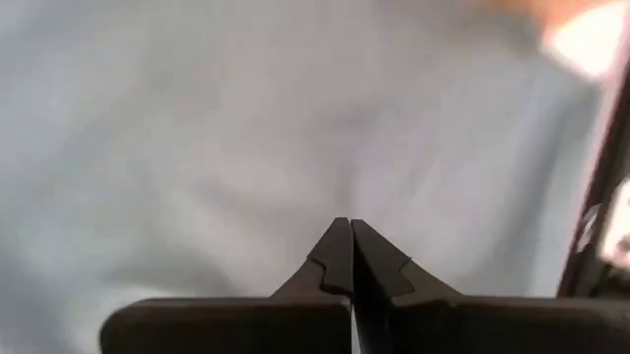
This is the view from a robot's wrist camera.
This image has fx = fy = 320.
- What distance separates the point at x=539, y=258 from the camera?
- 0.204 m.
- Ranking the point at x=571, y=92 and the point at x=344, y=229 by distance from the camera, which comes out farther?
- The point at x=571, y=92.
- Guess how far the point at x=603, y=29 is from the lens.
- 0.200 m.
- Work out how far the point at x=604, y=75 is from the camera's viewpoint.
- 0.202 m.
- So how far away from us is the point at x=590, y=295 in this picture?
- 0.190 m.
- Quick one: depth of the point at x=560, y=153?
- 0.203 m.
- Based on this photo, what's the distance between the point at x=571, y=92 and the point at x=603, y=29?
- 0.045 m.
